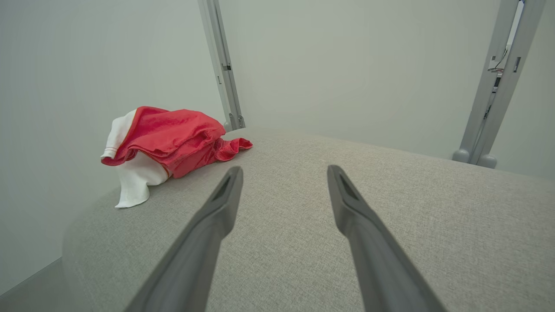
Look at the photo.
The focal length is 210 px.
Is the gap between the camera and the surface at (87, 216) smaller than 60 centimetres? Answer yes or no.
Answer: Yes.
The grey upright post located at (490, 108) is less than 20 centimetres from camera, true? Answer yes or no.
Answer: No.
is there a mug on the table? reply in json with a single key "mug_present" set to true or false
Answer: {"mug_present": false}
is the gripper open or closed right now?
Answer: the gripper is open.
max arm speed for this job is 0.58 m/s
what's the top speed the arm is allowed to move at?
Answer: the arm can move at up to 0.58 m/s.
Depth of the surface at (109, 53) from the viewer? Roughly is fine.
Answer: 64 centimetres.
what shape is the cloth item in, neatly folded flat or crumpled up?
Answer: it's crumpled up in an irregular heap.
